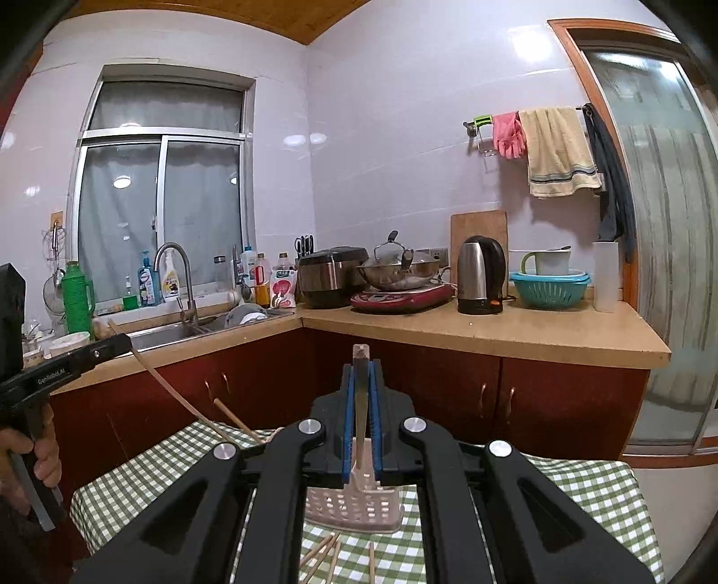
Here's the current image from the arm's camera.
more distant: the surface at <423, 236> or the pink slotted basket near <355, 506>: the surface at <423, 236>
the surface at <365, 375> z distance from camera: 11.0 centimetres
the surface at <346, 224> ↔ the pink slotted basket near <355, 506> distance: 147.6 centimetres
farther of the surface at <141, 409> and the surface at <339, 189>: the surface at <339, 189>
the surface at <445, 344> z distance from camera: 63.2 centimetres
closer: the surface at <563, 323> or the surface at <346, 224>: the surface at <563, 323>
